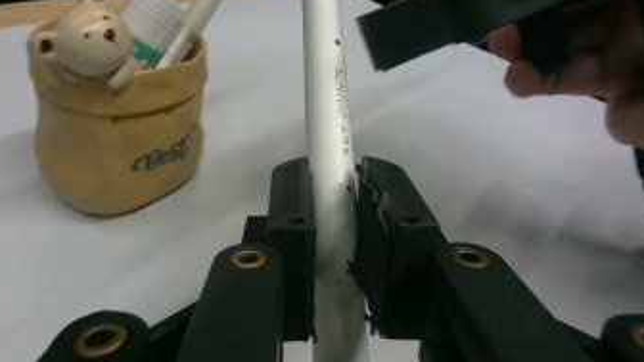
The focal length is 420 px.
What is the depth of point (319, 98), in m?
0.099
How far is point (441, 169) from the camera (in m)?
0.297
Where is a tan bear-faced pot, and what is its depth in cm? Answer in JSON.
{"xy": [119, 131], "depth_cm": 18.0}
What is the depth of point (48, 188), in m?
0.218
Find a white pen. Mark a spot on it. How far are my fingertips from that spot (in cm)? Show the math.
Where the fingertips would meet: pixel (330, 208), depth ≈ 11.4 cm
White pen: pixel (328, 113), depth ≈ 9.7 cm
Forward = object depth - fingertip depth = 9.7 - 11.4 = -1.7 cm
Right of the fingertips ≈ -0.2 cm
Down from the fingertips ≈ -2.3 cm
Distance = sqrt(forward^2 + right^2 + down^2) = sqrt((-1.7)^2 + (-0.2)^2 + (-2.3)^2) = 2.9 cm
